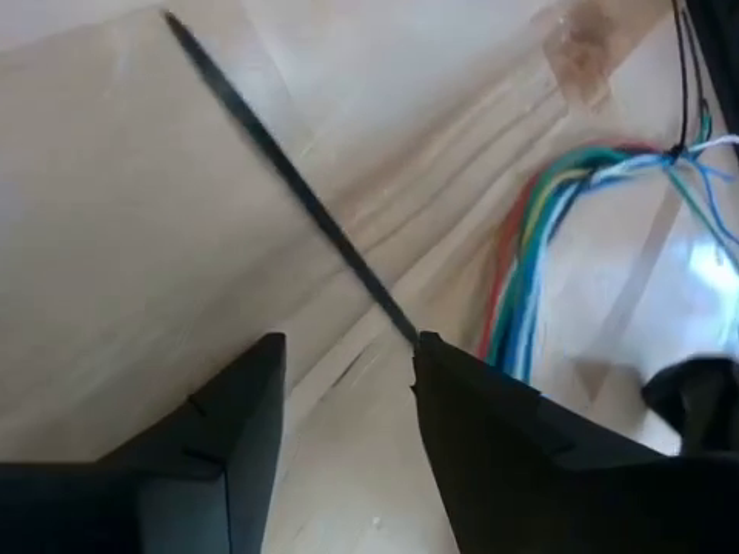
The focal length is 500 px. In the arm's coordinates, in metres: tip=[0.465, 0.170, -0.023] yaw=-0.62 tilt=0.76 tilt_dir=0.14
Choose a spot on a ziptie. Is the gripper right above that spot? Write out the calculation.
Ziptie: at (299, 186)
Spot straight below the gripper: (344, 361)
Error right in the picture ≈ -0.013 m
Error up in the picture ≈ 0.040 m
Picture right, in the arm's axes = (cos(yaw), sin(yaw)) = (cos(-0.62), sin(-0.62)) = (0.814, -0.581)
Picture up, in the arm's axes = (-sin(yaw), cos(yaw)) = (0.581, 0.814)
Move = error right × picture right + error up × picture up = -0.013 × (0.814, -0.581) + 0.040 × (0.581, 0.814) = (0.013, 0.040) m
Target = tip + move = (0.465, 0.170) + (0.013, 0.040) = (0.478, 0.210) m
Distance to move = √(0.013² + 0.040²) = 0.042 m
Lined up (within 0.02 m)? 0.042 ≥ 0.02, so no
